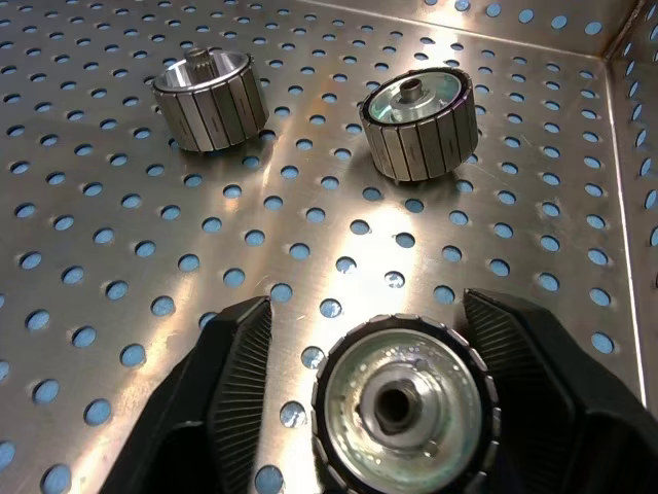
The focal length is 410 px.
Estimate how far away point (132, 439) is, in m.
0.063
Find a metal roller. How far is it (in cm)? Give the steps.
Position in the image: (213, 108)
Edges: (194, 49), (226, 146)
Span in the image = sqrt((226 - 194)**2 + (146 - 49)**2) = 102 px
Real span ~ 3.8 cm
Distance = focal length * real span / span in the image = 410 * 3.8 / 102 = 15.3 cm
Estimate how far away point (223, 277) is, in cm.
12.7
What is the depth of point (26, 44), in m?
0.203
